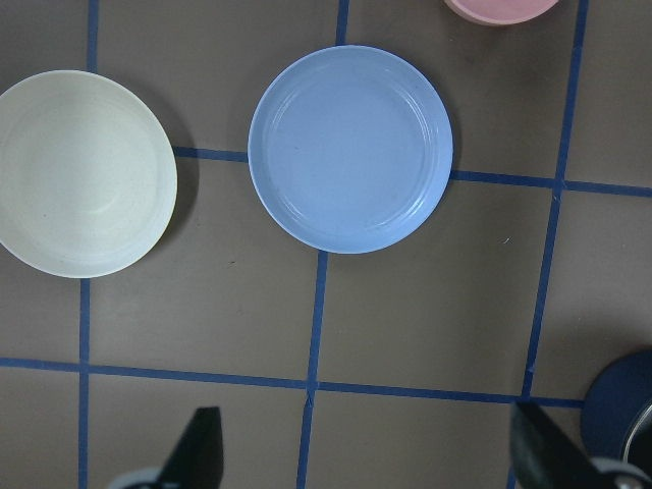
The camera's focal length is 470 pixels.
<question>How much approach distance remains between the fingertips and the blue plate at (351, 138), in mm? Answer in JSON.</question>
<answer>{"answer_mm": 338}</answer>
